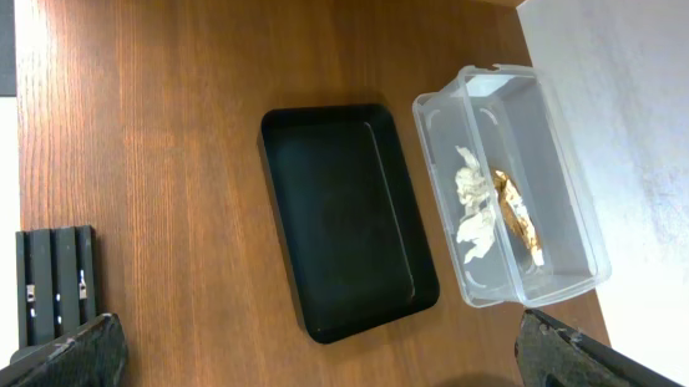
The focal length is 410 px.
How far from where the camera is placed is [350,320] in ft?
1.63

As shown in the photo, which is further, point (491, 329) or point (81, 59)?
point (491, 329)

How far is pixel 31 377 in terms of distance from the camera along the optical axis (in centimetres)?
6.3

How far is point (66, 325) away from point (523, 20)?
34.55 inches

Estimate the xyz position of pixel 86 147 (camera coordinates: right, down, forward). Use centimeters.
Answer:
(-26.9, -4.8, 40.8)

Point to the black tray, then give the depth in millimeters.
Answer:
[349,217], 529 millimeters

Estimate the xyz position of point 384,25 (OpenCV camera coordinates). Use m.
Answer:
(0.062, -0.264, 0.635)

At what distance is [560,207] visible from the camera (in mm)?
631

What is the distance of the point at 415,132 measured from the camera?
612mm

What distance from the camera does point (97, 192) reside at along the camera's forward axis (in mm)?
403

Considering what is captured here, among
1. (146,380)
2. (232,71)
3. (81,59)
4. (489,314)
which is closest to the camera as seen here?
(146,380)

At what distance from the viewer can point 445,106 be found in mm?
608

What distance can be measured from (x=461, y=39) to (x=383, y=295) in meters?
0.47

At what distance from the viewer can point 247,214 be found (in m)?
0.47

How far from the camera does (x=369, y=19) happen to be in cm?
62.5

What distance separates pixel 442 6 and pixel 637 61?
314mm

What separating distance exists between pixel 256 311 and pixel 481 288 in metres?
0.32

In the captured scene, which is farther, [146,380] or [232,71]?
[232,71]
